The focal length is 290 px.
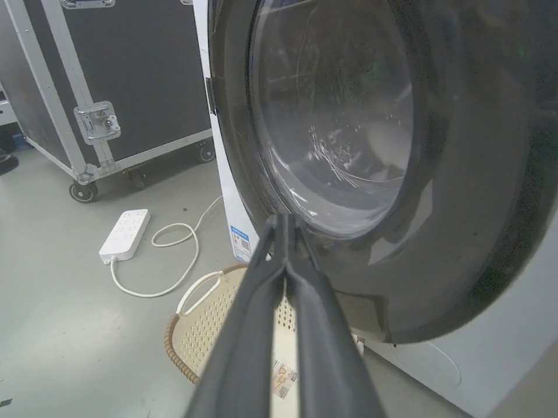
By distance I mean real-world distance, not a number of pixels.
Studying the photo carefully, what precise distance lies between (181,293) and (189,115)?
792 millimetres

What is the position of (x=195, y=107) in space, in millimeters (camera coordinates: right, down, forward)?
(-362, -435, 1206)

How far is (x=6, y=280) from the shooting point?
2.565 feet

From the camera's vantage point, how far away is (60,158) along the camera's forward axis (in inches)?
40.31

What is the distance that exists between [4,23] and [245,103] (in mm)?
926

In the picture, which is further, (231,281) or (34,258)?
(34,258)

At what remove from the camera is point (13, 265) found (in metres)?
0.840

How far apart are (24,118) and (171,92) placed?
692 mm

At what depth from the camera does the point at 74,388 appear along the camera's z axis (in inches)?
20.96

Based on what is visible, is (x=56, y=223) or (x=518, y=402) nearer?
(x=518, y=402)

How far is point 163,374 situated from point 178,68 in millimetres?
1037

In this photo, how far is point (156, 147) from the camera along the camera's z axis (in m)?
1.132

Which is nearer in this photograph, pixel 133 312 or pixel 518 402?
pixel 518 402

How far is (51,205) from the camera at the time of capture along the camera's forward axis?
114.3 centimetres

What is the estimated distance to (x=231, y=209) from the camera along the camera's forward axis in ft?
2.203

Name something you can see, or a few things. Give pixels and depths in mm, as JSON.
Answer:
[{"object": "black wheeled case", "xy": [140, 75], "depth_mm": 987}]

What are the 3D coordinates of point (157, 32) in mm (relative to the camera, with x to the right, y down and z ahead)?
(-430, -627, 978)

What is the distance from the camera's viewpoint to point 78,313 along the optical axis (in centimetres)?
68.2
